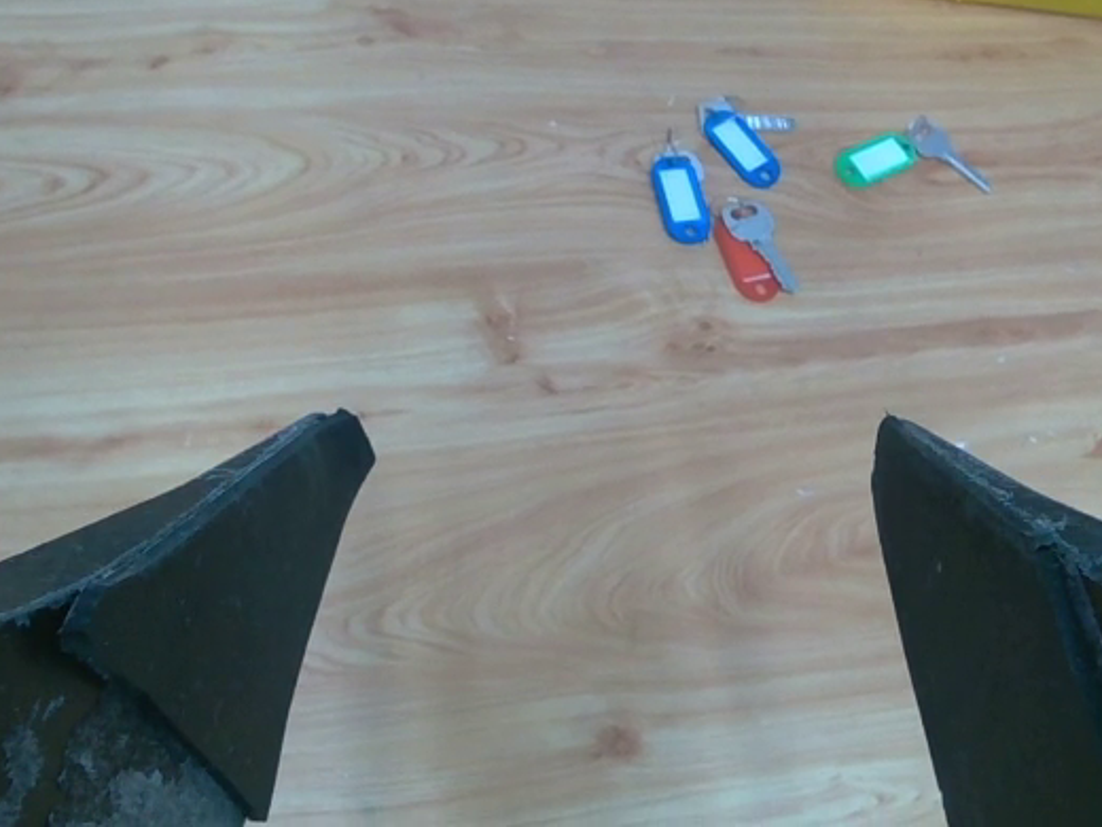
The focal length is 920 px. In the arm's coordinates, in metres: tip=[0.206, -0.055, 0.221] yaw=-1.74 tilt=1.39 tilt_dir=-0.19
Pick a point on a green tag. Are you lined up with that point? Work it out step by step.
Green tag: pixel (882, 157)
Spot straight below the gripper: (516, 652)
Gap right in the picture ≈ 0.173 m
Gap up in the picture ≈ 0.249 m
Picture right, in the arm's axes = (cos(yaw), sin(yaw)) = (cos(-1.74), sin(-1.74)) = (-0.168, -0.986)
Picture up, in the arm's axes = (-sin(yaw), cos(yaw)) = (0.986, -0.168)
Move = gap right × picture right + gap up × picture up = 0.173 × (-0.168, -0.986) + 0.249 × (0.986, -0.168) = (0.216, -0.212) m
Target = tip + move = (0.206, -0.055) + (0.216, -0.212) = (0.422, -0.267) m
Distance to move = √(0.216² + (-0.212)²) = 0.303 m
Lined up (within 0.02 m)? 0.303 ≥ 0.02, so no
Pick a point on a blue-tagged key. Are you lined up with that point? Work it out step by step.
Blue-tagged key: pixel (677, 168)
Spot straight below the gripper: (516, 652)
Gap right in the picture ≈ 0.063 m
Gap up in the picture ≈ 0.225 m
Picture right, in the arm's axes = (cos(yaw), sin(yaw)) = (cos(-1.74), sin(-1.74)) = (-0.168, -0.986)
Picture up, in the arm's axes = (-sin(yaw), cos(yaw)) = (0.986, -0.168)
Move = gap right × picture right + gap up × picture up = 0.063 × (-0.168, -0.986) + 0.225 × (0.986, -0.168) = (0.211, -0.100) m
Target = tip + move = (0.206, -0.055) + (0.211, -0.100) = (0.417, -0.155) m
Distance to move = √(0.211² + (-0.100)²) = 0.233 m
Lined up (within 0.02 m)? 0.233 ≥ 0.02, so no
